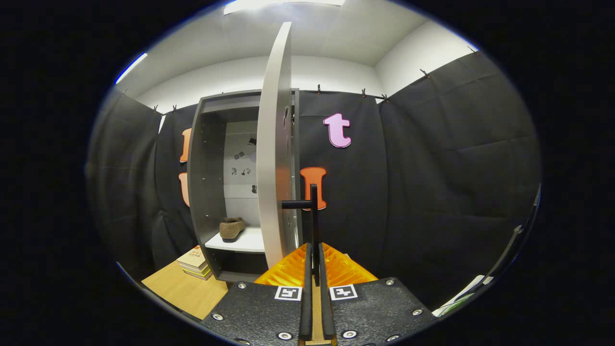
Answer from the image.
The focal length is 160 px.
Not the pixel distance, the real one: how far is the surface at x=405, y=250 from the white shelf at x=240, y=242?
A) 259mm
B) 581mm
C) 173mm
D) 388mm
A
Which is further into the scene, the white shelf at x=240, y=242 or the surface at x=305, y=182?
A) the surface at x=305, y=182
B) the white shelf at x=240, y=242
A
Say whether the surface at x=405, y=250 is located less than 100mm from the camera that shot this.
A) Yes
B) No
B
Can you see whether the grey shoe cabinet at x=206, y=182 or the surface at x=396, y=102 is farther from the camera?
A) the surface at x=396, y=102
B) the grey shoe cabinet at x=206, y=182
A
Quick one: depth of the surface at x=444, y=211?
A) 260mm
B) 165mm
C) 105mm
B
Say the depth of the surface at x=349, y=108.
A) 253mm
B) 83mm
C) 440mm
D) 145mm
A
